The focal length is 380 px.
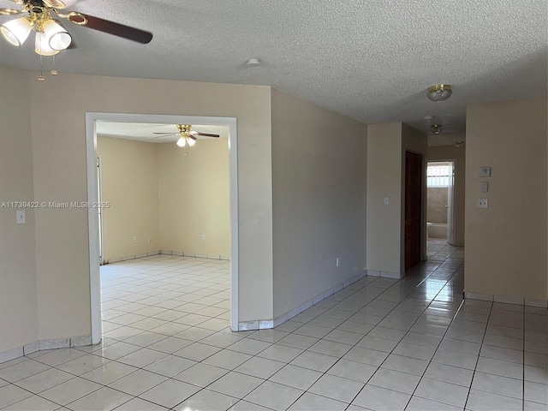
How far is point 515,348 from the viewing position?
10.5 feet

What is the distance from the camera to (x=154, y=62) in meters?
2.96

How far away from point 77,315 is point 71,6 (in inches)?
96.6

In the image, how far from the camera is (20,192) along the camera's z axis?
309 cm

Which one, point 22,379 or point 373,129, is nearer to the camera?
point 22,379

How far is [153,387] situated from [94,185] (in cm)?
177

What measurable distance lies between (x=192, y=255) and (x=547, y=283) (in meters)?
5.96

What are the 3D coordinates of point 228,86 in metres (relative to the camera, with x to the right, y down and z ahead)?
(-0.43, -1.11, 3.59)

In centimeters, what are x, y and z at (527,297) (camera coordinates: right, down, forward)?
(289, 105, 438)

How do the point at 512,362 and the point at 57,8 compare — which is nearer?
the point at 57,8

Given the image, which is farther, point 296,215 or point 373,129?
point 373,129

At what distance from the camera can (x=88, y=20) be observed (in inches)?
69.5

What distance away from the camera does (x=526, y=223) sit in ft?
14.2

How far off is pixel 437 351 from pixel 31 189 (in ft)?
11.8

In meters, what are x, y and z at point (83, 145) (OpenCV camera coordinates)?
(-1.63, -0.52, 3.29)

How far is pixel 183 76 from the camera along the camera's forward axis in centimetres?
335

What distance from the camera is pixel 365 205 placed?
5895 millimetres

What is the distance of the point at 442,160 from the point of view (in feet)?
28.7

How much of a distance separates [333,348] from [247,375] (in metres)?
0.84

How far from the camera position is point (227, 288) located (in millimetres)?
5340

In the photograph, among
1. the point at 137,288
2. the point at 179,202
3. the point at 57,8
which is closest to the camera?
the point at 57,8

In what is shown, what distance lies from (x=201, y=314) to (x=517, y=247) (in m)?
3.65

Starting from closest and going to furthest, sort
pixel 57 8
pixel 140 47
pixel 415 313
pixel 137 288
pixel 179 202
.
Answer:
pixel 57 8 → pixel 140 47 → pixel 415 313 → pixel 137 288 → pixel 179 202
